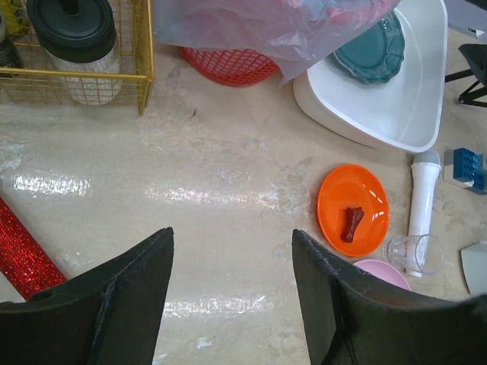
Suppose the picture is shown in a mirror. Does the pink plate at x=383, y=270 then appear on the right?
no

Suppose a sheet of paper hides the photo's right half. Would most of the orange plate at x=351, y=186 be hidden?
yes

